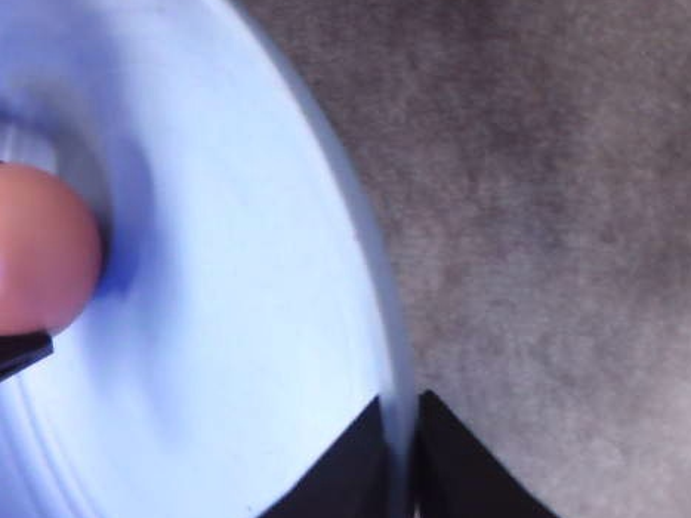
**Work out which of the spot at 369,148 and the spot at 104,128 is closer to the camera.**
spot at 104,128

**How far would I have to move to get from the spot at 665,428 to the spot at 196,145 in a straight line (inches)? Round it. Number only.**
5

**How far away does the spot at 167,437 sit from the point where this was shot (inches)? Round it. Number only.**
8

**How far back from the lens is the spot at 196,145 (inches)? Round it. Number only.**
6

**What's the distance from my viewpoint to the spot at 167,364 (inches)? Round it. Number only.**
8

